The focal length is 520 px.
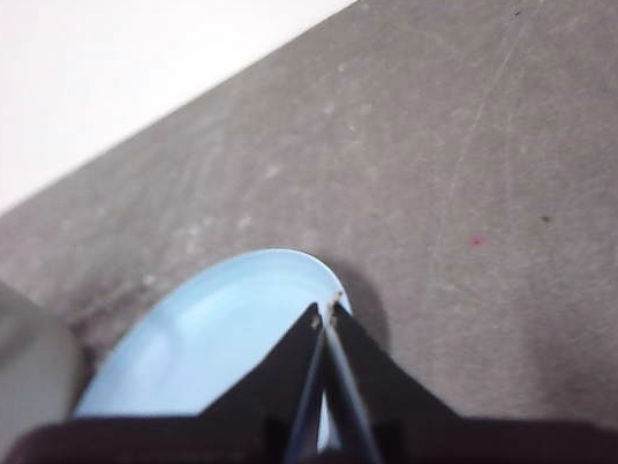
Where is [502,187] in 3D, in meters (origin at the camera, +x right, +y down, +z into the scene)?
(0.113, -0.026, 0.301)

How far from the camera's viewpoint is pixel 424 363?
9.90 inches

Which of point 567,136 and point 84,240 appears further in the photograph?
point 84,240

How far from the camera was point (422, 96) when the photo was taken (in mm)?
423

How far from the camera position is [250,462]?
5.3cm

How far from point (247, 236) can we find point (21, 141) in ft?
2.031

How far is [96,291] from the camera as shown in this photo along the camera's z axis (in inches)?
19.79

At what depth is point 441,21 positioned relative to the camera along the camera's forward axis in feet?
1.654

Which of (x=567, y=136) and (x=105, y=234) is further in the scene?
(x=105, y=234)

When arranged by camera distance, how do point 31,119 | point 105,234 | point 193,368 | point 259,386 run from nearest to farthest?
point 259,386 → point 193,368 → point 105,234 → point 31,119

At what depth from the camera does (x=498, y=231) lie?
0.281 meters

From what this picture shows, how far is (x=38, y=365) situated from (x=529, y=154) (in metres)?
0.324

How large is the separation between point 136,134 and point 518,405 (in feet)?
2.458

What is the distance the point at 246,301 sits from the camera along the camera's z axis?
0.351 meters

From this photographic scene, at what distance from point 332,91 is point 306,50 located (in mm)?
167

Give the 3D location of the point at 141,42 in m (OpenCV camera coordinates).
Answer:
(-0.240, -0.273, 0.748)

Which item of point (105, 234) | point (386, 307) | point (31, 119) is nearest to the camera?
point (386, 307)

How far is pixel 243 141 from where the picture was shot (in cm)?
56.8

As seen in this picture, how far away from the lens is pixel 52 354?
345 millimetres

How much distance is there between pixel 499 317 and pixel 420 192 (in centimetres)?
11.8

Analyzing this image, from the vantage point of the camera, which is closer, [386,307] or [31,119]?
[386,307]

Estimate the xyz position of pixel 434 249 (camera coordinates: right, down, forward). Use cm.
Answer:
(7.2, 1.0, 29.8)

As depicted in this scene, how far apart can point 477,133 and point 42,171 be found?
785 millimetres
